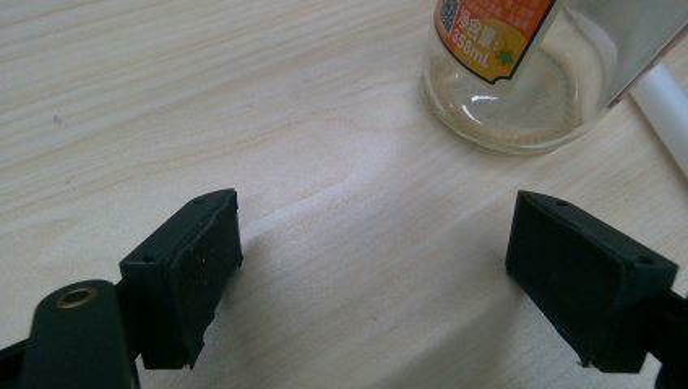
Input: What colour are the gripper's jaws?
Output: Black
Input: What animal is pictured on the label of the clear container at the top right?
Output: No animal; it shows an orange fruit shape
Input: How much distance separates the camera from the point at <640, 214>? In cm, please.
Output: The distance between the lens and the point at <640, 214> is 10.9 cm.
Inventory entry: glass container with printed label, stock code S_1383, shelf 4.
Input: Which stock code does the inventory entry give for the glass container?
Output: The stock code given is S_1383.
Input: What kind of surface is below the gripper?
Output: It is a light surface with a wood grain pattern.
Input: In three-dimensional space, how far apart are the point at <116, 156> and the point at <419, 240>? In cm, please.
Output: In the real scene, the point at <116, 156> and the point at <419, 240> are separated by 10.6 cm, point to point.
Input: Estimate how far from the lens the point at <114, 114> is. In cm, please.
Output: The estimated depth of the point at <114, 114> from the camera is 13.0 cm.
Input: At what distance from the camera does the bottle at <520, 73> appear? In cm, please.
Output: From the lens, the bottle at <520, 73> is about 8.8 cm away.
